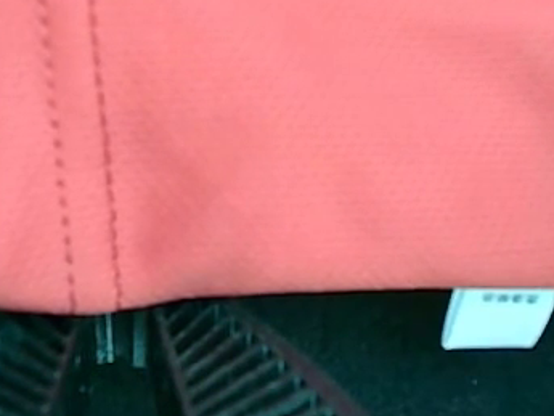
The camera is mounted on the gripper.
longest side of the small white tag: 1.6 centimetres
